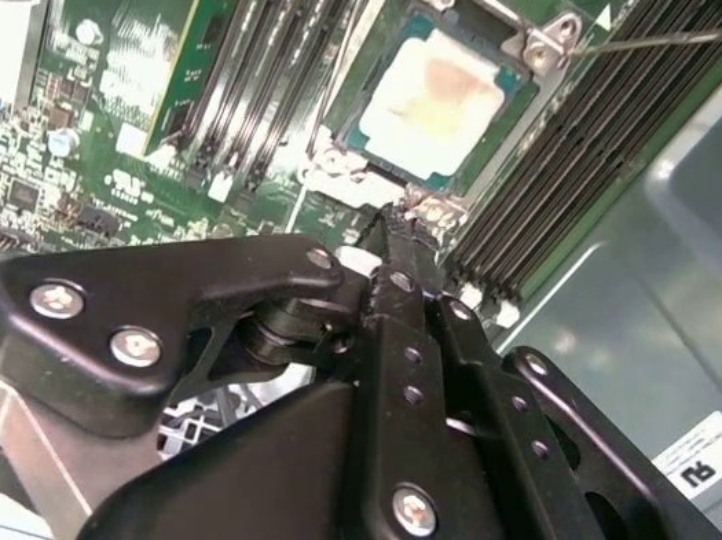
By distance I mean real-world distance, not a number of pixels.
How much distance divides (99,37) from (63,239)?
9.2 centimetres

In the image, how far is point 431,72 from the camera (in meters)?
0.193

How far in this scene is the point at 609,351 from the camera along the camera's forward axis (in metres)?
0.201

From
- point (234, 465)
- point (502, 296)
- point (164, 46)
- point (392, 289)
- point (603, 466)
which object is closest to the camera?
point (234, 465)

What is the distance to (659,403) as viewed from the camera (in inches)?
6.80

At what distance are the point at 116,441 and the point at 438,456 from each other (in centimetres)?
4.1

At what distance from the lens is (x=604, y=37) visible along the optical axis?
0.194 m

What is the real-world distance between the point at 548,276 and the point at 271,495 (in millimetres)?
211

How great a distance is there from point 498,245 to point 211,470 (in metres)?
0.195

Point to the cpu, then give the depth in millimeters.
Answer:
(438, 94), 198 millimeters

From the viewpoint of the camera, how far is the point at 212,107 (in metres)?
0.204

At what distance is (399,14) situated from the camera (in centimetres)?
18.8

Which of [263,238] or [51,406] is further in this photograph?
[263,238]

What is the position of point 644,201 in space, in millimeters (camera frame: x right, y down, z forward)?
(113, -27, 217)

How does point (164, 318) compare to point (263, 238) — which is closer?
point (164, 318)

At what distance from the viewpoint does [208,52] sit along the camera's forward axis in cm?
18.5

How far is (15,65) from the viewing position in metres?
0.192

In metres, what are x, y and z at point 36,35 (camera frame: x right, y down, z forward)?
(-0.114, -0.083, 0.190)
